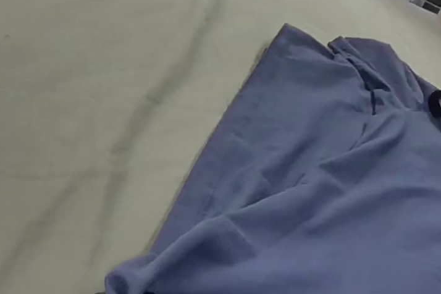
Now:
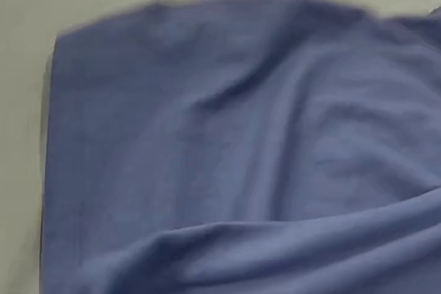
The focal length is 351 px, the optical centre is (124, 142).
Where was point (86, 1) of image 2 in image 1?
[152, 4]
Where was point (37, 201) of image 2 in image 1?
[134, 106]
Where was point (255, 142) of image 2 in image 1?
[272, 100]
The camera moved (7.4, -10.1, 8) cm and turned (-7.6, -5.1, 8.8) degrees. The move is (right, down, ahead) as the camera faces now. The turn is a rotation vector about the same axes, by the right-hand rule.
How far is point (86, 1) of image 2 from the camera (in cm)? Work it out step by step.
Same point in image 1: (152, 4)
Lens distortion: too large to triangulate
Depth ~ 30.4 cm
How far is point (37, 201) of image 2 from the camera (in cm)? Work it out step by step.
Same point in image 1: (134, 106)
Lens distortion: small
Without the rotation = (134, 106) rotated by (7.6, 5.1, -8.8) degrees = (156, 54)
Parallax in y = 54 - 201 = -147 px
Pixels from centre = 54 - 142 = -88 px
Depth = (focal length * move down - pixels from centre * move ahead) / parallax = (351 * (-10.1) - (-88) * 8) / (-147) = (-3545.1 - (-704)) / (-147) = -2841.1 / (-147) = 19.3 cm
